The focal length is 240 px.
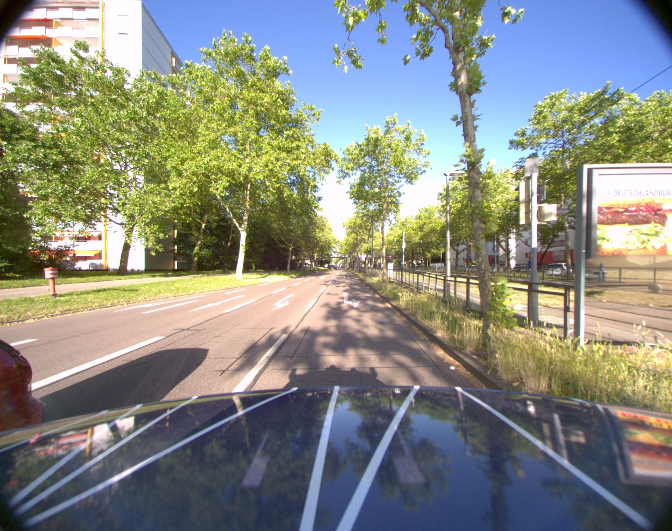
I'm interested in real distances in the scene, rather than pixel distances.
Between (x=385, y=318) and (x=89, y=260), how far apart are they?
48.1 meters

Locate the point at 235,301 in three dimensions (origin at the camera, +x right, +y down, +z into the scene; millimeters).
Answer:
(-5253, 1706, 12162)

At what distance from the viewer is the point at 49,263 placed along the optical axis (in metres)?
17.2

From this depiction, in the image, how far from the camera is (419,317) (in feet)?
20.5

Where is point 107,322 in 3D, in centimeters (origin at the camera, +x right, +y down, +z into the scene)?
(-764, 180, 784)

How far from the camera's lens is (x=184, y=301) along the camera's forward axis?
40.0 ft

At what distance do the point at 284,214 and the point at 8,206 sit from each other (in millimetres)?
18073

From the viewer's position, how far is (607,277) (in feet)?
10.2

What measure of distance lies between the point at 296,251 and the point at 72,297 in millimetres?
64929

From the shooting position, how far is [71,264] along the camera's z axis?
18397mm

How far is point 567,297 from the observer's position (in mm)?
3460

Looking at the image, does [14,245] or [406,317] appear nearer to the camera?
[406,317]

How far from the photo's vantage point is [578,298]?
322 cm

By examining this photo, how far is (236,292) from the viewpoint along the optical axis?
1599cm

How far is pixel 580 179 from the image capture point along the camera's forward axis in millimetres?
3283

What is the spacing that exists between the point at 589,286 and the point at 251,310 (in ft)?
30.8

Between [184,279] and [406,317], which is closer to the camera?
[406,317]

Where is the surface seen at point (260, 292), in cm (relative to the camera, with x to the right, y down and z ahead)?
(-524, 164, 1614)

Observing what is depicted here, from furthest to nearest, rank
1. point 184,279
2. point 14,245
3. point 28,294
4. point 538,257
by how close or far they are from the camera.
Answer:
1. point 184,279
2. point 14,245
3. point 28,294
4. point 538,257

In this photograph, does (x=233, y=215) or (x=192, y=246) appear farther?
(x=192, y=246)

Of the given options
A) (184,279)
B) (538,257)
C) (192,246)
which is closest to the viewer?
(538,257)

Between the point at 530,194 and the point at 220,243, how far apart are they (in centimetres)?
4048

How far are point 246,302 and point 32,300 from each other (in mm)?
8223
